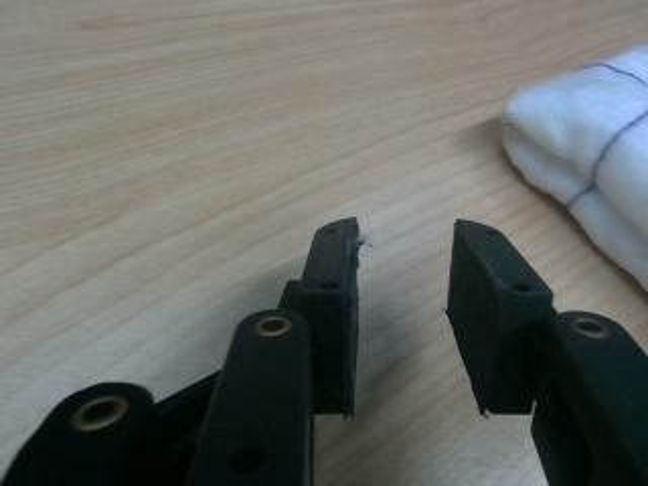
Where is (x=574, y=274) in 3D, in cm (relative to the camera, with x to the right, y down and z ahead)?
(8.1, 1.0, 13.5)

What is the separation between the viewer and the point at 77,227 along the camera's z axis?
0.130m

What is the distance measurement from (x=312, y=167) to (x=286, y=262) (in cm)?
3.8

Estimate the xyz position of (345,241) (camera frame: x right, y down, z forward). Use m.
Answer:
(0.005, 0.000, 0.092)

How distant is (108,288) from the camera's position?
0.396 feet

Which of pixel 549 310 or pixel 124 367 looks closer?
pixel 549 310

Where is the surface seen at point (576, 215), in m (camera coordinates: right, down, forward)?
(0.085, -0.009, 0.141)

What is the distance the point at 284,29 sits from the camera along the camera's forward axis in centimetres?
19.0

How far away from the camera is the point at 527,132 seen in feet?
0.466

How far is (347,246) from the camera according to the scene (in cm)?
9.1

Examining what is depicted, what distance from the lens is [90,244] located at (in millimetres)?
127

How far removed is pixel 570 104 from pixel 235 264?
0.116 m

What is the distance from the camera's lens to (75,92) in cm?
15.8

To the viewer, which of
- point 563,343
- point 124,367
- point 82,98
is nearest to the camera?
point 563,343

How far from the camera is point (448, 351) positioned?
0.118 m

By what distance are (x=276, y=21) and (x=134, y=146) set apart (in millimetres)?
89

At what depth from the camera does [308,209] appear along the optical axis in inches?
5.50

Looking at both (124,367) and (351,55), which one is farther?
(351,55)

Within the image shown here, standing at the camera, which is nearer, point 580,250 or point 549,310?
point 549,310

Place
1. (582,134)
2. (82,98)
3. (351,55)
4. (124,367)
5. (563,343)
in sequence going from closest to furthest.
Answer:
(563,343) → (124,367) → (582,134) → (82,98) → (351,55)

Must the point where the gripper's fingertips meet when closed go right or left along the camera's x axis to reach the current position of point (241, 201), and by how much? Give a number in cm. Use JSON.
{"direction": "left", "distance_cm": 4.5}

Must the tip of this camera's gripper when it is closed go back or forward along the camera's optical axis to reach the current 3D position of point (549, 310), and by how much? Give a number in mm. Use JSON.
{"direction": "back", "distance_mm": 42}

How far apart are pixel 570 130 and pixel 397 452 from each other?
10.9cm

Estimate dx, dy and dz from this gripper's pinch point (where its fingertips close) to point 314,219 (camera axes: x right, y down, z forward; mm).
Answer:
(-23, -15, 26)

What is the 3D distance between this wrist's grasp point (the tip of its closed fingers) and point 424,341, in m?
0.022

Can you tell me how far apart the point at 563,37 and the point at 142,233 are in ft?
0.714

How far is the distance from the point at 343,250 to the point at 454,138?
0.098 m
